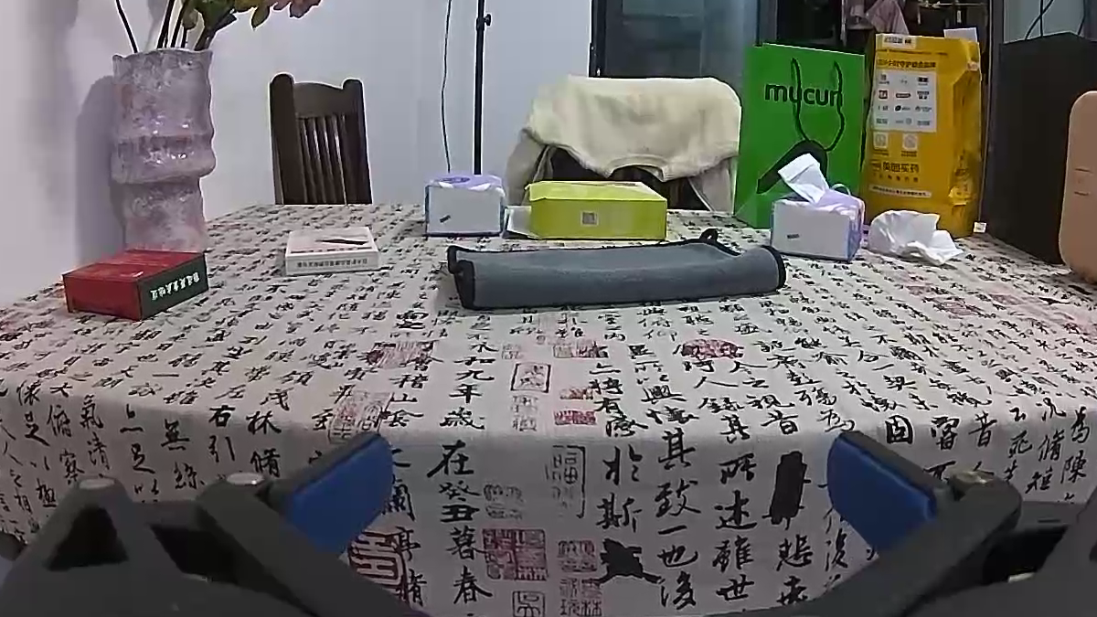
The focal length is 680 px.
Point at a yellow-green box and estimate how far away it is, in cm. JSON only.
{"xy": [595, 207], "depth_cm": 84.5}
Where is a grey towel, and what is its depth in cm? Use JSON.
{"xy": [615, 275], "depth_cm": 57.7}
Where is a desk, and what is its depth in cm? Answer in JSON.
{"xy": [157, 381], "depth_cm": 36.4}
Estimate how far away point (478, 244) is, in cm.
80.1
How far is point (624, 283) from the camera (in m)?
0.577
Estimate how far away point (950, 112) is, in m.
0.922
